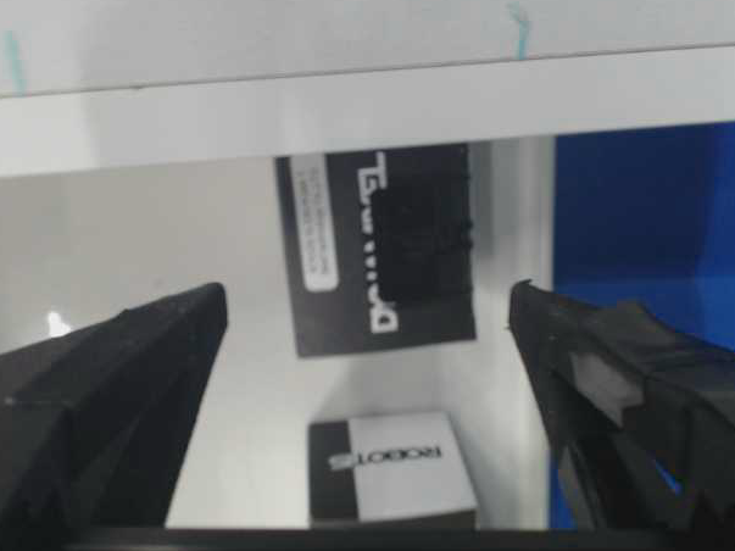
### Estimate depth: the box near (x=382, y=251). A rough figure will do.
roughly 19 cm

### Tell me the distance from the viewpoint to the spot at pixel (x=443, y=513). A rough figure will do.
roughly 22 cm

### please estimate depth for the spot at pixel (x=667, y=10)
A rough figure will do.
roughly 15 cm

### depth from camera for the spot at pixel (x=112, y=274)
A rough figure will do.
roughly 24 cm

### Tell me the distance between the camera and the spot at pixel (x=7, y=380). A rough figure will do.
roughly 9 cm

